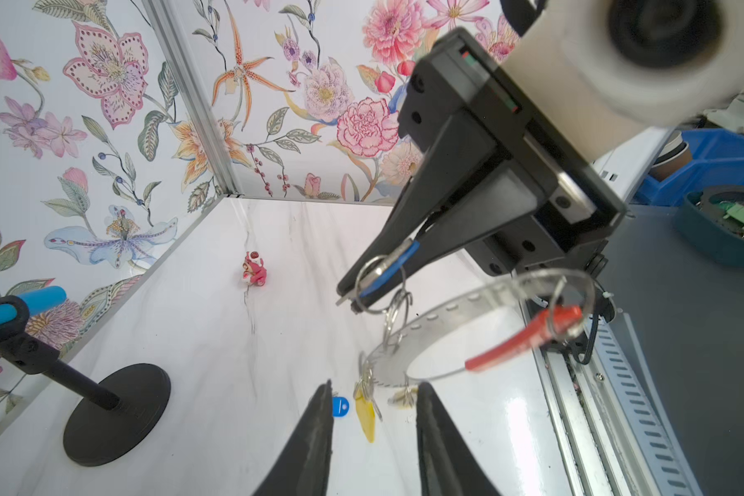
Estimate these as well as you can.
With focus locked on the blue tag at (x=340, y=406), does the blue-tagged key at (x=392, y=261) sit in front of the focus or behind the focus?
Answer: In front of the focus
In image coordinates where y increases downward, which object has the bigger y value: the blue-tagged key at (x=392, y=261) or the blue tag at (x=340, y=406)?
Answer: The blue tag
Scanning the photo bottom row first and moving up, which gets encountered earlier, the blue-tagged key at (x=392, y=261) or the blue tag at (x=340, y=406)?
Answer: The blue tag
